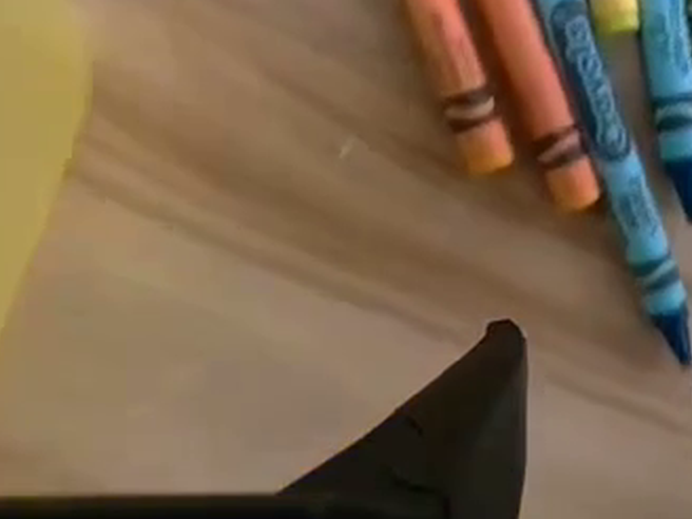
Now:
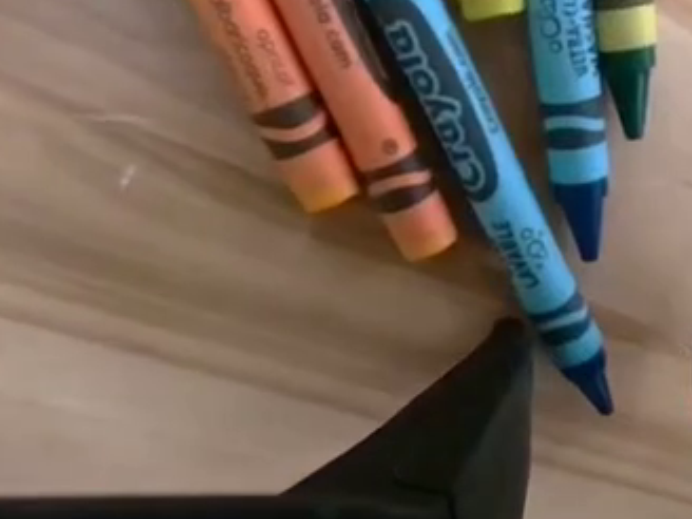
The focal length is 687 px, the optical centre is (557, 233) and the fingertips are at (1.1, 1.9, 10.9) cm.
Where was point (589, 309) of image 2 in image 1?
[681, 272]
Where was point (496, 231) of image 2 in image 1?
[620, 192]
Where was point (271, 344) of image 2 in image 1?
[428, 288]
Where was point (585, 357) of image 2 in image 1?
[673, 307]
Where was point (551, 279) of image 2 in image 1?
[657, 234]
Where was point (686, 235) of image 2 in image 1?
out of view
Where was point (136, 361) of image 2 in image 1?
[311, 293]
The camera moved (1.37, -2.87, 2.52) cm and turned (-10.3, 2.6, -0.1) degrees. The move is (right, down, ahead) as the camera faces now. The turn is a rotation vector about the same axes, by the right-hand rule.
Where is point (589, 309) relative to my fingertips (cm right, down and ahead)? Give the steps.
Match in image 1: (681, 272)
Lens distortion: small
Corrected for the turn = (681, 272) rotated by (10.3, -2.6, 0.1) degrees = (650, 148)
Parallax in y = 148 - 309 = -161 px
Pixels from centre = 148 - 233 = -85 px
Depth = (focal length * move down - pixels from centre * move ahead) / parallax = (687 * (-2.87) - (-85) * 2.52) / (-161) = (-1971.69 - (-214.2)) / (-161) = -1757.49 / (-161) = 10.9 cm
Right of the camera = (x - centre x) * depth / focal length = (589 - 557) * 10.9 / 687 = 0.5 cm
Down from the camera = (y - centre y) * depth / focal length = (309 - 233) * 10.9 / 687 = 1.2 cm
From the fingertips = (right, down, depth) - fingertips = (0.5, 1.2, 10.9) - (1.1, 1.9, 10.9) = (-0.6, -0.7, 0.0) cm
If I closed now, would that point be between the fingertips? yes
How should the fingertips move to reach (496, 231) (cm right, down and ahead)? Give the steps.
Match in image 1: (620, 192)
Lens distortion: small
Corrected for the turn = (620, 192) rotated by (10.3, -2.6, 0.1) degrees = (590, 66)
Parallax in y = 66 - 231 = -165 px
Pixels from centre = 66 - 233 = -167 px
Depth = (focal length * move down - pixels from centre * move ahead) / parallax = (687 * (-2.87) - (-167) * 2.52) / (-165) = (-1971.69 - (-420.84)) / (-165) = -1550.85 / (-165) = 9.4 cm
Right of the camera = (x - centre x) * depth / focal length = (496 - 557) * 9.4 / 687 = -0.8 cm
Down from the camera = (y - centre y) * depth / focal length = (231 - 233) * 9.4 / 687 = 0.0 cm
From the fingertips = (right, down, depth) - fingertips = (-0.8, 0.0, 9.4) - (1.1, 1.9, 10.9) = (-1.9, -1.9, -1.5) cm
If I closed now, would that point be between the fingertips? no
